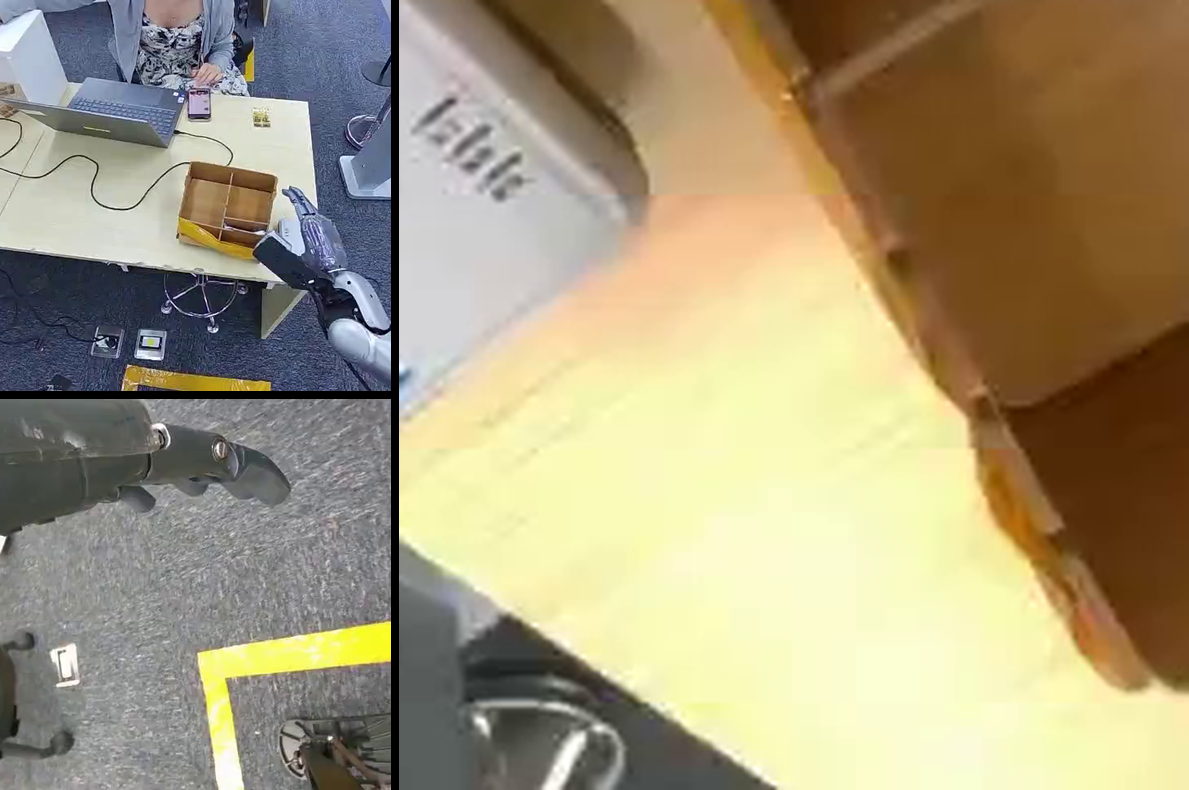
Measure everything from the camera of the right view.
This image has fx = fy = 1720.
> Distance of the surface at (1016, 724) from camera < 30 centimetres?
No.
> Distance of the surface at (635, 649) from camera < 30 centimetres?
No.
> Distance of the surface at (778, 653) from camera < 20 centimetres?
No.
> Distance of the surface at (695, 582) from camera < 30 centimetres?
No.
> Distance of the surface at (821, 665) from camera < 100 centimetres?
Yes.
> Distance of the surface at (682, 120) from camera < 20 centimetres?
No.
